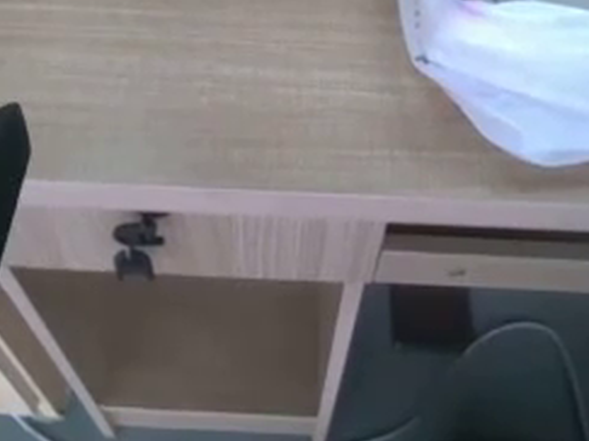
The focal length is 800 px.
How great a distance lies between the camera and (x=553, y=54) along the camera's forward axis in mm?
394

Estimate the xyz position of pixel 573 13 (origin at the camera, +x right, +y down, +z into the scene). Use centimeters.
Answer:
(13.1, -9.8, 38.1)

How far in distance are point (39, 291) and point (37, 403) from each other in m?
0.36

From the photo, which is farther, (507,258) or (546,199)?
(507,258)

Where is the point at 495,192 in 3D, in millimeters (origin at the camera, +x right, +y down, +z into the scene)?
(108, -15, 443)

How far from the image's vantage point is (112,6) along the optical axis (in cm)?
49.7

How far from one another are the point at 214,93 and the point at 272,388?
1.914 ft

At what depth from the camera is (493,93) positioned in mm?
417

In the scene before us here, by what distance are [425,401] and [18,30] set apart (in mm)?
793

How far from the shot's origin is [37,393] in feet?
3.18

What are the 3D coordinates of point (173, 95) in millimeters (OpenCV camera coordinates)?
(-72, -72, 464)

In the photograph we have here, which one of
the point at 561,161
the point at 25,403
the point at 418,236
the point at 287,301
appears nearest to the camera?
the point at 561,161

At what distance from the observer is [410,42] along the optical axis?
0.45 meters

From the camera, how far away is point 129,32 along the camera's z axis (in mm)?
486

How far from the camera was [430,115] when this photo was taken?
46.6 cm

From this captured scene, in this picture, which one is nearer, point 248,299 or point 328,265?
point 328,265

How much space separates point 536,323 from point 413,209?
784 millimetres

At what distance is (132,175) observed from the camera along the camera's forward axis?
435mm

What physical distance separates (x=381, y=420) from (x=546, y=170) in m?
0.70

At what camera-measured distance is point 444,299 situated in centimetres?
117.9

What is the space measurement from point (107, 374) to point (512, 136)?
684mm

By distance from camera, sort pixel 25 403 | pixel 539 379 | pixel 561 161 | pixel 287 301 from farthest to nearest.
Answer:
pixel 539 379 > pixel 287 301 > pixel 25 403 > pixel 561 161

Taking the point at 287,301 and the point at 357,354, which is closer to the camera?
the point at 287,301
